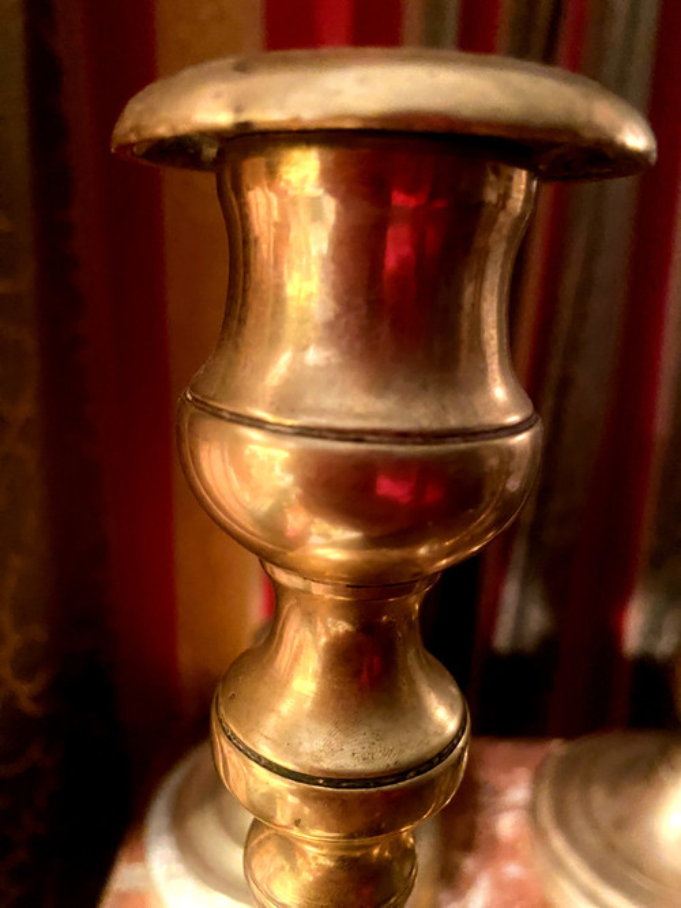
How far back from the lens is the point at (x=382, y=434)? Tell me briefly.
It's roughly 110 mm from the lens.
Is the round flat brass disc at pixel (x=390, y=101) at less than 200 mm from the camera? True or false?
true
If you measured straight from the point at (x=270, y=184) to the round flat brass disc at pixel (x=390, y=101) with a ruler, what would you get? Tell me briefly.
About 18 mm, straight-line.
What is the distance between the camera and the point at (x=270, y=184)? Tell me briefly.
Roughly 112 mm from the viewpoint.
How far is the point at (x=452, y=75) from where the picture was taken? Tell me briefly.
Close to 101 mm.
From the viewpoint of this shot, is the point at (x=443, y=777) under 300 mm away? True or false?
true
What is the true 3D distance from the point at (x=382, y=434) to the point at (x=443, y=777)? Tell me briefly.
Approximately 44 mm.
